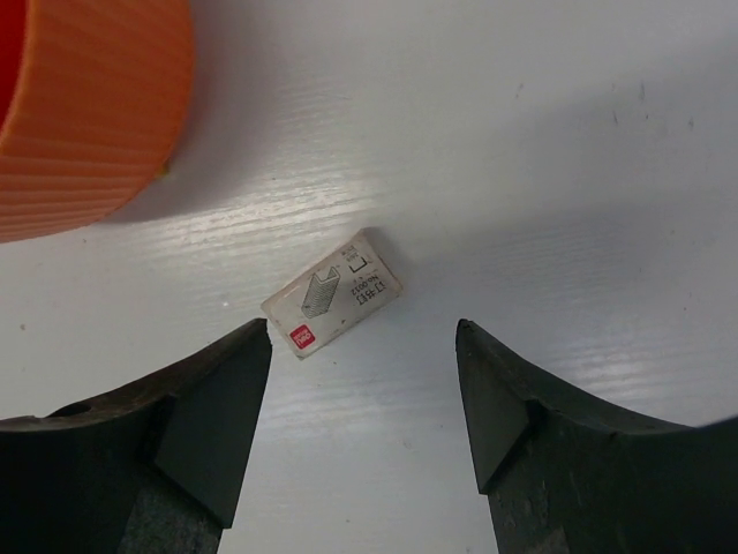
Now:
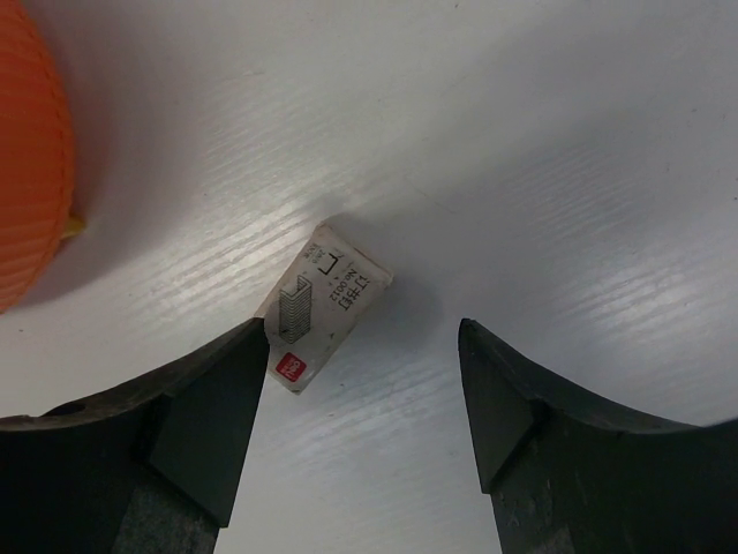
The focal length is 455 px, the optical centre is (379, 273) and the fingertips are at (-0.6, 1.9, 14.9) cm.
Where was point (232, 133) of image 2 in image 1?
[311, 137]
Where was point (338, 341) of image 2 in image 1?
[347, 327]
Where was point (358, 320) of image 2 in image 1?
[367, 315]
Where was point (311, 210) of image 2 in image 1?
[356, 217]
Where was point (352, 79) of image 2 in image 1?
[418, 126]
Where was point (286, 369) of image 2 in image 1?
[298, 337]
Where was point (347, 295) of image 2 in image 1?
[365, 293]
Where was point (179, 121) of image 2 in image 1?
[271, 115]
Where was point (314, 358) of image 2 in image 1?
[323, 335]
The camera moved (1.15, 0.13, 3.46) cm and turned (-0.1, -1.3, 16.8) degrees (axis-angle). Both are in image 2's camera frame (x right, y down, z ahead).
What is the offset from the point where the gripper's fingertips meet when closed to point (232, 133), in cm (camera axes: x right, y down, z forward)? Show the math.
In image 1: (311, 137)
Lens distortion: small
With the camera's turn undone = (311, 137) rotated by (0.1, 1.3, -16.8) degrees = (285, 161)
Shift in x = 285 - 232 = 53 px
Pixels from centre = 285 - 379 = -94 px
Depth = (focal length * move right - pixels from centre * move ahead) / shift = (455 * 1.15 - (-94) * 3.46) / 53 = (523.25 - (-325.24)) / 53 = 848.49 / 53 = 16.0 cm
Right of the camera = (x - centre x) * depth / focal length = (232 - 379) * 16.0 / 455 = -5.2 cm
Down from the camera = (y - centre y) * depth / focal length = (133 - 273) * 16.0 / 455 = -4.9 cm
Offset = (right, down, depth) - fingertips = (-5.2, -4.9, 16.0) - (-0.6, 1.9, 14.9) = (-4.6, -6.8, 1.1) cm
Is that point where the fingertips would close? no
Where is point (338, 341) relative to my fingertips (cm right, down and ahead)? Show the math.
In image 1: (347, 327)
Lens distortion: small
With the camera's turn undone = (347, 327) rotated by (0.1, 1.3, -16.8) degrees = (374, 332)
Shift in x = 374 - 338 = 36 px
Pixels from centre = 374 - 379 = -5 px
Depth = (focal length * move right - pixels from centre * move ahead) / shift = (455 * 1.15 - (-5) * 3.46) / 36 = (523.25 - (-17.3)) / 36 = 540.55 / 36 = 15.0 cm
Right of the camera = (x - centre x) * depth / focal length = (338 - 379) * 15.0 / 455 = -1.4 cm
Down from the camera = (y - centre y) * depth / focal length = (341 - 273) * 15.0 / 455 = 2.2 cm
Offset = (right, down, depth) - fingertips = (-1.4, 2.2, 15.0) - (-0.6, 1.9, 14.9) = (-0.8, 0.3, 0.1) cm
Is that point where the fingertips would close? yes
